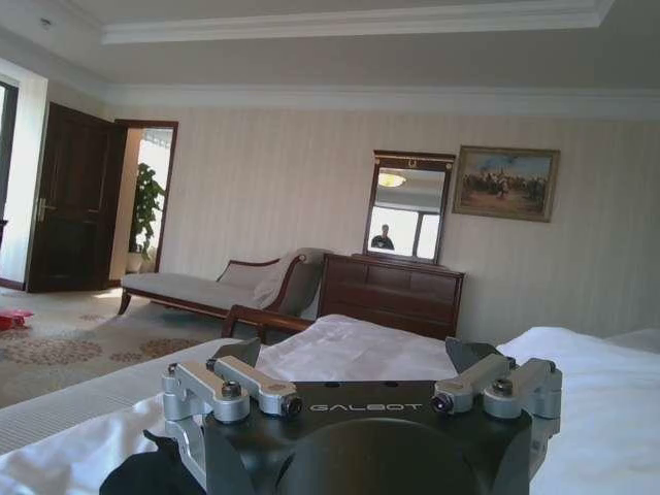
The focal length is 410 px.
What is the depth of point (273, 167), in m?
4.128
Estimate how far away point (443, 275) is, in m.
3.160
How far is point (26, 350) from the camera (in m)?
2.587
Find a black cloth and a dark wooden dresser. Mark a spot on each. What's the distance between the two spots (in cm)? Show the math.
Black cloth: pixel (159, 473), depth ≈ 48.5 cm
Dark wooden dresser: pixel (414, 298), depth ≈ 322.6 cm
Difference across the image ≈ 87.3 cm
Depth difference = 322.6 - 48.5 = 274.1 cm
Total distance = √(difference across the image² + depth difference²) = √(87.3² + 274.1²) = 287.7 cm
